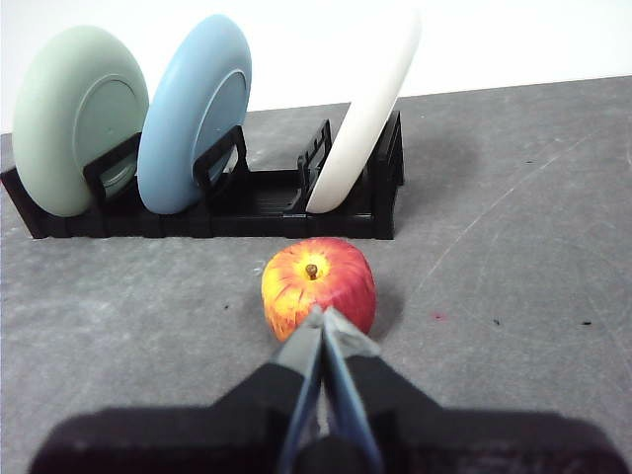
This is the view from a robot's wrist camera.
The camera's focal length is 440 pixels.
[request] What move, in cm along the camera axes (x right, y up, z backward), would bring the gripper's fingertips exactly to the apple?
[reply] 0.0, 0.4, -13.5
